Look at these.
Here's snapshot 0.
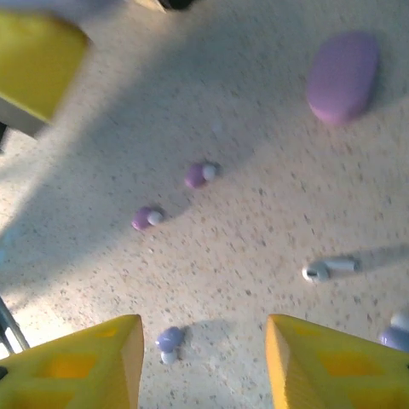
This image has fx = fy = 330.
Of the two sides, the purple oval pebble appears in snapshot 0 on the right.
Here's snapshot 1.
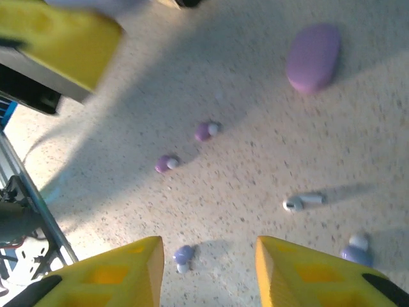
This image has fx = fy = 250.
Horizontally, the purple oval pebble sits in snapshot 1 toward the right.
